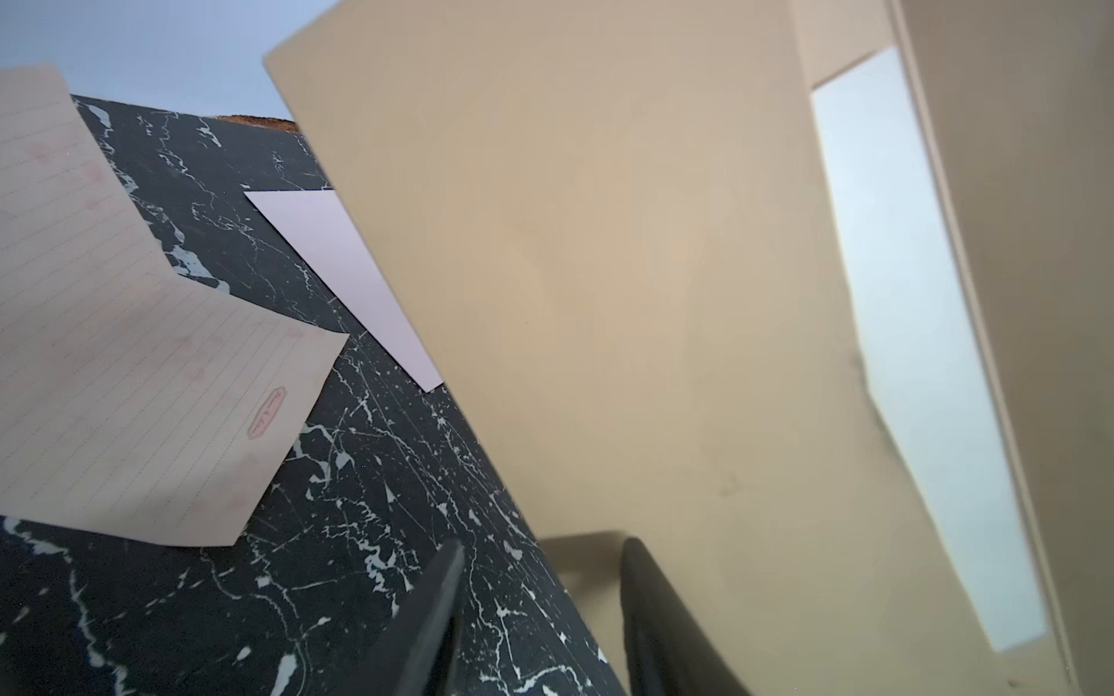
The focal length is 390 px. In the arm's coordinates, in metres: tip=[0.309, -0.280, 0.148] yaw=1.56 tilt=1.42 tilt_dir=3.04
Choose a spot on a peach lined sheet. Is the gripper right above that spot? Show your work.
Peach lined sheet: pixel (160, 383)
Going straight down, the gripper lands at: (545, 559)
Gap right in the picture ≈ -0.149 m
Gap up in the picture ≈ 0.101 m
Picture right, in the arm's axes = (cos(yaw), sin(yaw)) = (cos(1.56), sin(1.56)) = (0.011, 1.000)
Picture up, in the arm's axes = (-sin(yaw), cos(yaw)) = (-1.000, 0.011)
Move = gap right * picture right + gap up * picture up = -0.149 * (0.011, 1.000) + 0.101 * (-1.000, 0.011) = (-0.103, -0.148) m
New position = tip + move = (0.309, -0.280) + (-0.103, -0.148) = (0.206, -0.428) m
Distance to move = sqrt((-0.103)^2 + (-0.148)^2) = 0.180 m
Lined up (within 0.02 m)? 0.180 >= 0.02, so no
